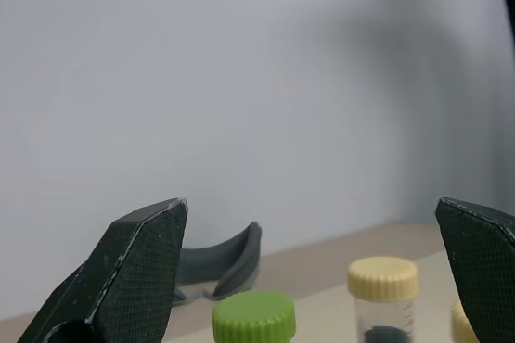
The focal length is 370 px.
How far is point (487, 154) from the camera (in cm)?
93.9
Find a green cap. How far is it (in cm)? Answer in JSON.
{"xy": [253, 321], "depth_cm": 14.7}
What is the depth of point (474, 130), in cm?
91.3
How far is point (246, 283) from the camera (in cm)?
50.0
